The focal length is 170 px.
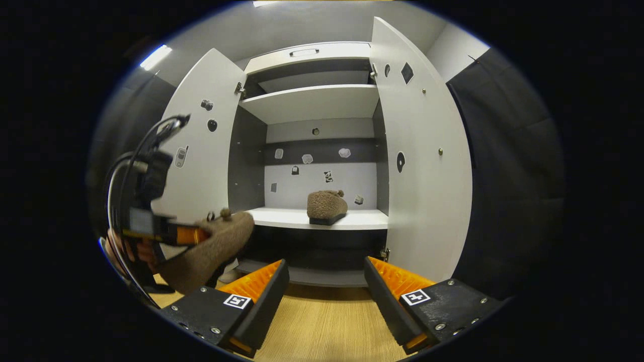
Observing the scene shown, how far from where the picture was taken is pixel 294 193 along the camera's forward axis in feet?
2.40

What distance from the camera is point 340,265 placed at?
0.47 m

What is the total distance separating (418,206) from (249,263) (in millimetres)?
542

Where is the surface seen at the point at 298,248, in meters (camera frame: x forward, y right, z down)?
(0.623, -0.101, 0.303)

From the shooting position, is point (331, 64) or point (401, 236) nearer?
point (401, 236)

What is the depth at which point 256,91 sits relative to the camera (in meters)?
0.53

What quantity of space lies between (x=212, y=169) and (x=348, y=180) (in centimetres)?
54.0

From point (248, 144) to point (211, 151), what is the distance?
0.22 metres

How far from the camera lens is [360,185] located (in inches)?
27.49

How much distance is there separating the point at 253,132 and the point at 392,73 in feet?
1.84

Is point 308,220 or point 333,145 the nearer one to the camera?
point 308,220

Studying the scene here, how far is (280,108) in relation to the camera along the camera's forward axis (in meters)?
0.54

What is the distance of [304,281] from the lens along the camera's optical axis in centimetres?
38.1

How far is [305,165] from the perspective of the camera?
720 mm

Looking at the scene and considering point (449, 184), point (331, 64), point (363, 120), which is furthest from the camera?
point (363, 120)

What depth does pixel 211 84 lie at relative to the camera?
0.28 metres

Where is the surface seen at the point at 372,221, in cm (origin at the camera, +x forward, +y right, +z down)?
(41.5, 13.7, 11.4)
